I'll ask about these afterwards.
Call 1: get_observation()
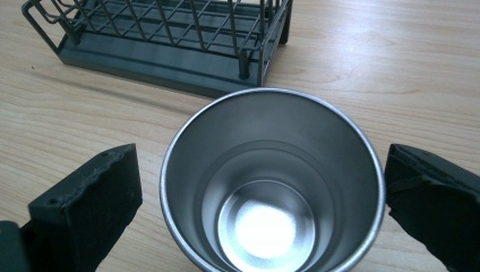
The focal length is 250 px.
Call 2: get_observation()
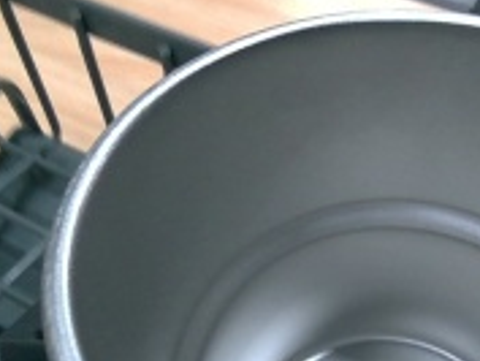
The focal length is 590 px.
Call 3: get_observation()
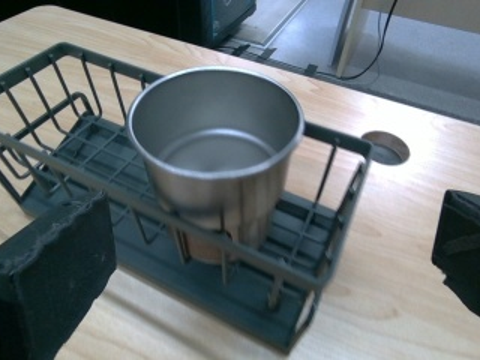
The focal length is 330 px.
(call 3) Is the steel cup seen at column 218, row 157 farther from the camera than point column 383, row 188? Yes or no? No
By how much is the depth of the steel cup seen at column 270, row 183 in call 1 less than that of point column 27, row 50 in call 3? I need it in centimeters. 28.5 cm
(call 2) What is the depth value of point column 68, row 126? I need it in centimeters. Roughly 28.4 cm
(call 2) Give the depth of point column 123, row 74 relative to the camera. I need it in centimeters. Roughly 30.8 cm
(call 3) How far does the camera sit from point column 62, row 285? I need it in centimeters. Roughly 6.6 cm
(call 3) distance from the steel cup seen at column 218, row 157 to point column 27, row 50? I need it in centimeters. Roughly 39.2 cm
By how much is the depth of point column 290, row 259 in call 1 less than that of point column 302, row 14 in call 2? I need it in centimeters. 20.8 cm
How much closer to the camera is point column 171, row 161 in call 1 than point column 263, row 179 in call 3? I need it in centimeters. 3.3 cm
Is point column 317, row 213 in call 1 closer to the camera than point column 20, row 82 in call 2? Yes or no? Yes
